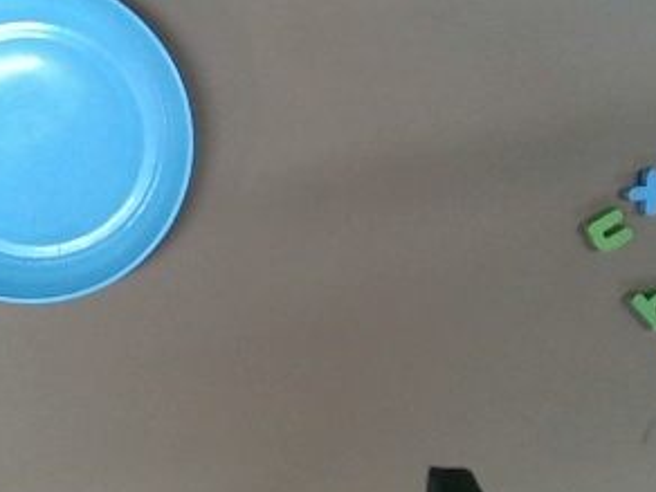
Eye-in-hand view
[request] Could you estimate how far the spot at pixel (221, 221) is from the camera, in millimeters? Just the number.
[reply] 549
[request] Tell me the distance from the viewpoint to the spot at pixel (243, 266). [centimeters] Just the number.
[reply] 55.9
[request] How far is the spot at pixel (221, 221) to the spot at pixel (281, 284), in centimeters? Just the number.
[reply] 5.8
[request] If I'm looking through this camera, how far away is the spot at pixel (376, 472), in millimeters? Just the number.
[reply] 615
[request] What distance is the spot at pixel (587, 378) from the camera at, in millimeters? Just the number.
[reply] 617
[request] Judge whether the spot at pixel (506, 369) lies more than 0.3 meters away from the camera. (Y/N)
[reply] Y
